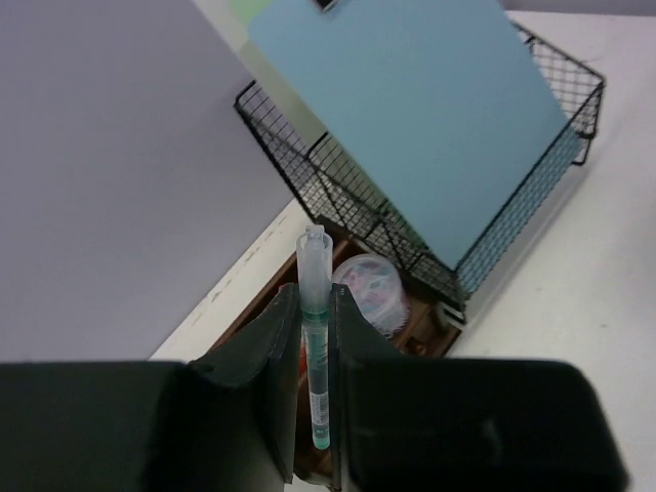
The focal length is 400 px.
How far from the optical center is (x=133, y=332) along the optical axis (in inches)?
20.49

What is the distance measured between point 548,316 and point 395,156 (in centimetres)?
22.2

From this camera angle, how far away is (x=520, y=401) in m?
0.032

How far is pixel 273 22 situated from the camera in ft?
0.982

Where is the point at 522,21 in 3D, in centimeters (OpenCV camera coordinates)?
(31.6, -38.1, 65.3)

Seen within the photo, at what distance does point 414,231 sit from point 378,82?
5.16 inches

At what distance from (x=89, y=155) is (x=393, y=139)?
0.306 meters

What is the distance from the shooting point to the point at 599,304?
38.0 cm

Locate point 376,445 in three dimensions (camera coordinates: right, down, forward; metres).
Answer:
(0.003, 0.015, 0.030)

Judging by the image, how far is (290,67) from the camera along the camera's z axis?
30.6 centimetres

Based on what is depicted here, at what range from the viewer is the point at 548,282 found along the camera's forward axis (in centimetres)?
41.0

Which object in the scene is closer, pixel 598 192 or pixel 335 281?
pixel 335 281

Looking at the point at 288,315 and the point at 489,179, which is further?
the point at 489,179

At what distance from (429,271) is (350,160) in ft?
0.428

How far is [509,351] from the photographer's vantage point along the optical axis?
388 millimetres

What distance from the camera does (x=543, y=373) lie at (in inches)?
1.32

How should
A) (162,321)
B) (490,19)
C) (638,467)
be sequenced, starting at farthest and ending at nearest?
(162,321)
(490,19)
(638,467)
